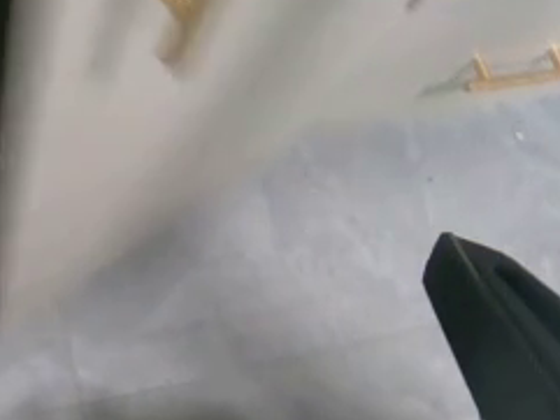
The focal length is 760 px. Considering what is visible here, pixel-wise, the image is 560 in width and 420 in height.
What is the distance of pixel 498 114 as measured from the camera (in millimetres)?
1118

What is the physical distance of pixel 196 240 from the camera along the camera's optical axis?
873 mm

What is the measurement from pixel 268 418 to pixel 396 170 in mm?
364

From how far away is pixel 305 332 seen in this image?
2.931 ft

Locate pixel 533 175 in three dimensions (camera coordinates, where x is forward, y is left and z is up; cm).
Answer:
(111.0, -32.0, 4.1)

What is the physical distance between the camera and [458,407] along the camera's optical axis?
37.17 inches

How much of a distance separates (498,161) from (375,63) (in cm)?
39.3

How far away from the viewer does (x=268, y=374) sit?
85.5cm

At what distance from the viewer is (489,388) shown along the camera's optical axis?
12.6 centimetres

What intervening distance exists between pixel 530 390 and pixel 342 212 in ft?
2.801

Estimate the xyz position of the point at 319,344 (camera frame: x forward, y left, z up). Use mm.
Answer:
(896, -43, -155)

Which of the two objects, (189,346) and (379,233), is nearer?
(189,346)

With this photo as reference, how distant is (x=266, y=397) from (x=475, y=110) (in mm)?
498

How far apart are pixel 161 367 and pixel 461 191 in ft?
1.529

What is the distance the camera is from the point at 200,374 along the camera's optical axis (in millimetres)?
821

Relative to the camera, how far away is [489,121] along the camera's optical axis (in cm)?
110.7

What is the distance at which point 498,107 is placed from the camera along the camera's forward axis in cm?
112.3

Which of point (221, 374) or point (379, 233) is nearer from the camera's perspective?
point (221, 374)

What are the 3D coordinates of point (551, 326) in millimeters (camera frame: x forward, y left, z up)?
(121, -38, -17)

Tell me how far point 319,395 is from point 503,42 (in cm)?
40.3
